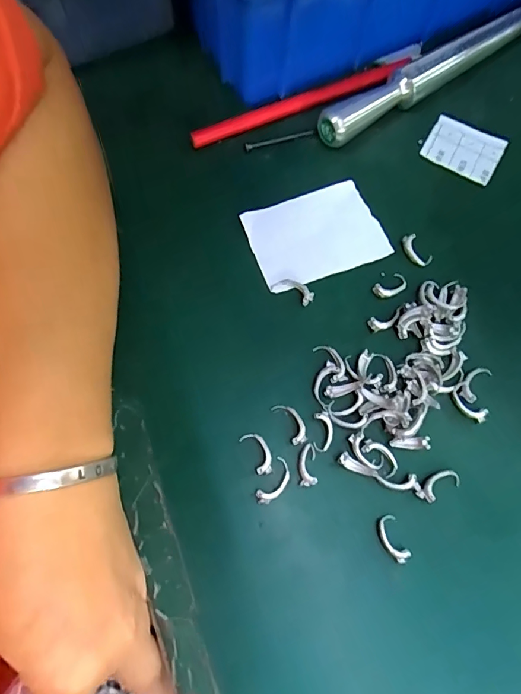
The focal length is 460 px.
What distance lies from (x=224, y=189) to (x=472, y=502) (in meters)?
0.218

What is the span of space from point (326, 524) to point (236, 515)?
0.044 meters

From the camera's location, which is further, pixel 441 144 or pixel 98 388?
pixel 441 144

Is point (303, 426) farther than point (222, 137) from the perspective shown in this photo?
No

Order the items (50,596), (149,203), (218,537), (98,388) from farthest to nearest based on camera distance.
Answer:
(149,203) → (218,537) → (98,388) → (50,596)

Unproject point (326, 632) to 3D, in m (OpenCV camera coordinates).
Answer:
(0.030, 0.130, 0.208)

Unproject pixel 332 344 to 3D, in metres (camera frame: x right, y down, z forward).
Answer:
(0.039, -0.001, 0.246)

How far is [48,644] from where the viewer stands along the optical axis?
17.0cm

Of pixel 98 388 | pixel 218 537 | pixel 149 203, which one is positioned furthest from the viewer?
pixel 149 203

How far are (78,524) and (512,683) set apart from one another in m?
0.203

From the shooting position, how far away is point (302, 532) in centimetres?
22.1

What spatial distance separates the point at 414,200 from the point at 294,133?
0.086 metres

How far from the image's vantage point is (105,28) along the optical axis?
284 mm

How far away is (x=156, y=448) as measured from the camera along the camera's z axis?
0.750 ft

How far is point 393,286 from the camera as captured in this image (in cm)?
25.7

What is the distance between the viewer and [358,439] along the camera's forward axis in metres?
0.230

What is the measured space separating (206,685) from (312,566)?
0.067m

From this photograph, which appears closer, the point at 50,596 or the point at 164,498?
the point at 50,596

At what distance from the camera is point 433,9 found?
28.4cm

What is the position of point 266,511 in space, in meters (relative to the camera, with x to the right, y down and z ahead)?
(0.003, 0.081, 0.224)

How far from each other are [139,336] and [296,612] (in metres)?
0.159

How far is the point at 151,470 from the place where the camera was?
22.5 centimetres

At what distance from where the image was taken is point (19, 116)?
0.178 metres
